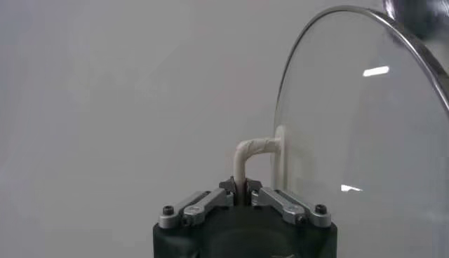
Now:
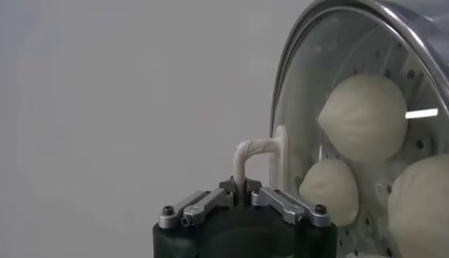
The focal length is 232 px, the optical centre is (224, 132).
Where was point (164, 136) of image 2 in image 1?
[270, 12]
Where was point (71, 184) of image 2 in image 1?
[192, 47]
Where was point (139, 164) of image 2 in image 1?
[247, 34]
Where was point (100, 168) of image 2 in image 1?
[215, 35]
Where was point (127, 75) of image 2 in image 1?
out of view
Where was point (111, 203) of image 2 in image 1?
[221, 64]
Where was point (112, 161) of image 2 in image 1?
[225, 30]
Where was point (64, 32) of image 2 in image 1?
out of view
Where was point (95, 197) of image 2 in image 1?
[209, 58]
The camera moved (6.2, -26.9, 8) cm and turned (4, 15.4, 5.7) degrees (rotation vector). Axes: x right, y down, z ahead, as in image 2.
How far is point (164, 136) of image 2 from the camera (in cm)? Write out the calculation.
In image 1: (270, 12)
Lens distortion: small
Without the rotation = (270, 12) rotated by (-4, -15.4, -5.7) degrees = (196, 32)
Parallax in y = 32 - 136 = -104 px
Pixels from centre = 32 - 132 = -100 px
Depth = (focal length · move down - pixels from centre · move ahead) / parallax = (232 · (-26.9) - (-100) · 8) / (-104) = (-6240.8 - (-800)) / (-104) = -5440.8 / (-104) = 52.3 cm
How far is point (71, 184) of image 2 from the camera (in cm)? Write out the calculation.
In image 1: (192, 47)
Lens distortion: small
Without the rotation = (192, 47) rotated by (-4, -15.4, -5.7) degrees = (118, 66)
Parallax in y = 66 - 184 = -118 px
Pixels from centre = 66 - 132 = -66 px
Depth = (focal length · move down - pixels from centre · move ahead) / parallax = (232 · (-26.9) - (-66) · 8) / (-118) = (-6240.8 - (-528)) / (-118) = -5712.8 / (-118) = 48.4 cm
